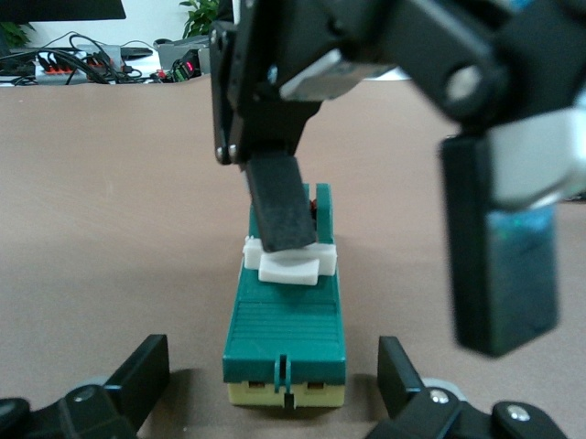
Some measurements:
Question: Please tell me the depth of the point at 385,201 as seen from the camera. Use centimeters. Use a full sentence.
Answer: From the lens, the point at 385,201 is about 27.4 centimeters away.

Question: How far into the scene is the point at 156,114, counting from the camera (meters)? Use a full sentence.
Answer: The point at 156,114 sits 0.482 meters from the camera.

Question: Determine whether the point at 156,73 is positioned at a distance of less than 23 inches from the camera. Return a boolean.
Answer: false

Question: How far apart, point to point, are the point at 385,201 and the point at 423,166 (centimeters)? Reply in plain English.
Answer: Straight-line distance, the point at 385,201 to the point at 423,166: 8.3 centimeters.

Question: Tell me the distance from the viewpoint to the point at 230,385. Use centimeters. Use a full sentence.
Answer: In camera coordinates, the point at 230,385 has a depth of 12.8 centimeters.

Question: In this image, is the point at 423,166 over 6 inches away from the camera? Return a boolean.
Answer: true

